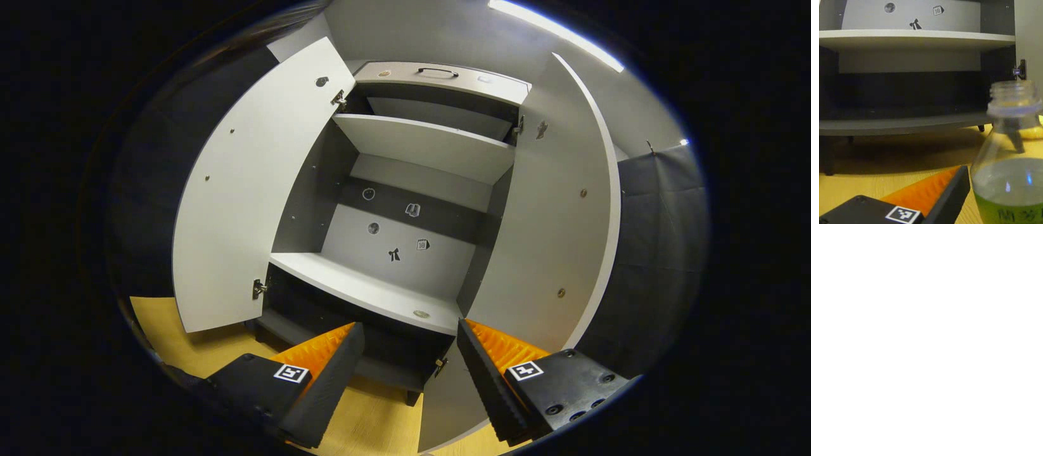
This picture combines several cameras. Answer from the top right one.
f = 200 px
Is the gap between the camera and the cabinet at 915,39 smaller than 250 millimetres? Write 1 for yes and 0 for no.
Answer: 0
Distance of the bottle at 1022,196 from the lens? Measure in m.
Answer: I'd say 0.091 metres.
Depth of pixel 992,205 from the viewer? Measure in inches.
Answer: Close to 4.0 inches.
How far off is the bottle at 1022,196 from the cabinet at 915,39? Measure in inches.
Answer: Roughly 15.8 inches in a straight line.
